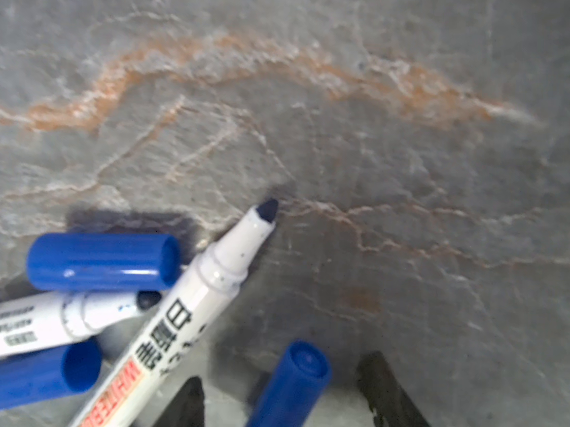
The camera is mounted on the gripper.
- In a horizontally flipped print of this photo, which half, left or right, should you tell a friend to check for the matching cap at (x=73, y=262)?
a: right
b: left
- a: right
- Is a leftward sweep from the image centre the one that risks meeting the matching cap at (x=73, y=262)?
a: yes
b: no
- a: yes
